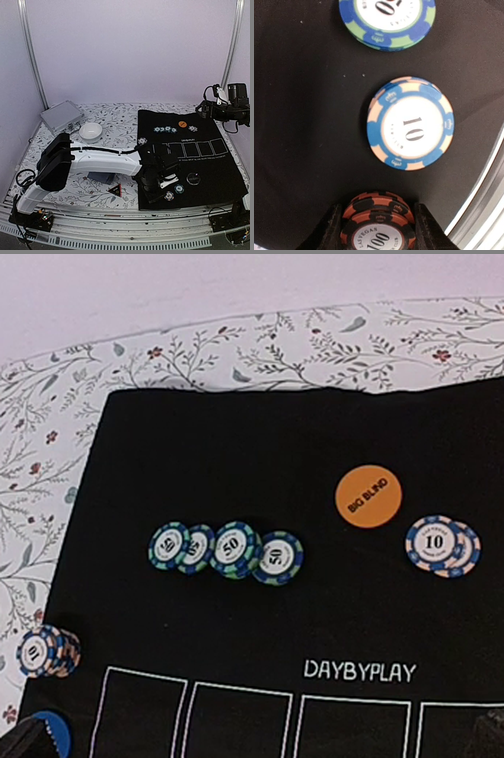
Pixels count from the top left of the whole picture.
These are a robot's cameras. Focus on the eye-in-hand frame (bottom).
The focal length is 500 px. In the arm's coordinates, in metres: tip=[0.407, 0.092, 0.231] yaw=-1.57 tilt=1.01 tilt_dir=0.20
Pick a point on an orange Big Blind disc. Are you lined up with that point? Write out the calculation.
Orange Big Blind disc: pixel (370, 496)
Spot straight below the gripper: (371, 752)
Error right in the image ≈ 0.017 m
Error up in the image ≈ 0.176 m
Image right, in the arm's axes = (cos(yaw), sin(yaw)) = (cos(-1.57), sin(-1.57)) = (0.001, -1.000)
Image up, in the arm's axes = (-sin(yaw), cos(yaw)) = (1.000, 0.001)
Move = error right · image right + error up · image up = 0.017 · (0.001, -1.000) + 0.176 · (1.000, 0.001) = (0.176, -0.017) m
Target = tip + move = (0.407, 0.092) + (0.176, -0.017) = (0.583, 0.075) m
Length of the move = √(0.176² + (-0.017)²) = 0.177 m
Lined up (within 0.02 m)? 0.177 ≥ 0.02, so no
